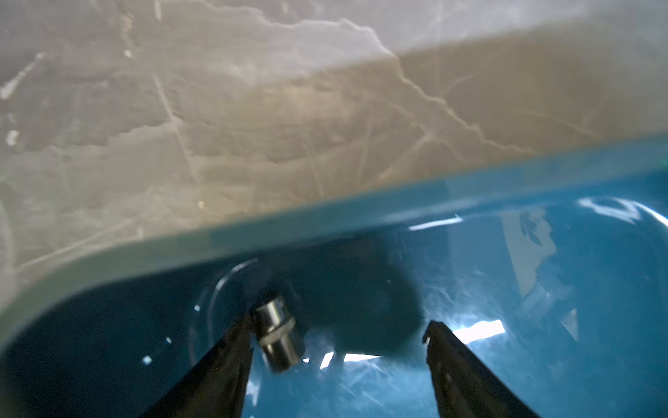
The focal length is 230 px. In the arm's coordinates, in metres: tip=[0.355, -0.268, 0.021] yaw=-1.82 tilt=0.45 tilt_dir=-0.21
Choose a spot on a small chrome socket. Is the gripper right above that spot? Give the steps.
Small chrome socket: pixel (278, 333)
Spot straight below the gripper: (335, 324)
Error right in the image ≈ -0.024 m
Error up in the image ≈ 0.001 m
Image right, in the arm's axes = (cos(yaw), sin(yaw)) = (cos(-1.82), sin(-1.82)) = (-0.247, -0.969)
Image up, in the arm's axes = (-sin(yaw), cos(yaw)) = (0.969, -0.247)
Move = error right × image right + error up × image up = -0.024 × (-0.247, -0.969) + 0.001 × (0.969, -0.247) = (0.007, 0.023) m
Target = tip + move = (0.355, -0.268) + (0.007, 0.023) = (0.362, -0.245) m
Length of the move = √(0.007² + 0.023²) = 0.024 m
Lined up (within 0.02 m)? 0.024 ≥ 0.02, so no
